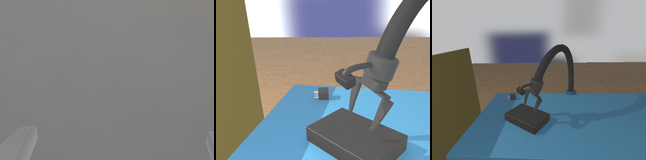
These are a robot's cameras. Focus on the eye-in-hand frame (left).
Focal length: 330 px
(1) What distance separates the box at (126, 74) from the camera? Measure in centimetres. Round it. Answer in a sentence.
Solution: The estimated depth of the box at (126, 74) from the camera is 18 cm.
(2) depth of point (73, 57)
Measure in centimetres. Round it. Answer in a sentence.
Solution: Point (73, 57) lies at roughly 17 cm from the camera.
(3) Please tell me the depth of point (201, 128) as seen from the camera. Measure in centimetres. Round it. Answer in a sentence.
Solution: From the lens, point (201, 128) is about 19 cm away.
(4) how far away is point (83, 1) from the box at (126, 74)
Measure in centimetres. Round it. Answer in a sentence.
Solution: The distance of the box at (126, 74) from point (83, 1) is about 4 cm.
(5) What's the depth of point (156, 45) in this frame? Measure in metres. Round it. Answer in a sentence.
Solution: Point (156, 45) lies at roughly 0.17 m from the camera.
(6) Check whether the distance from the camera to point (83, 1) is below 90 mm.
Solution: No
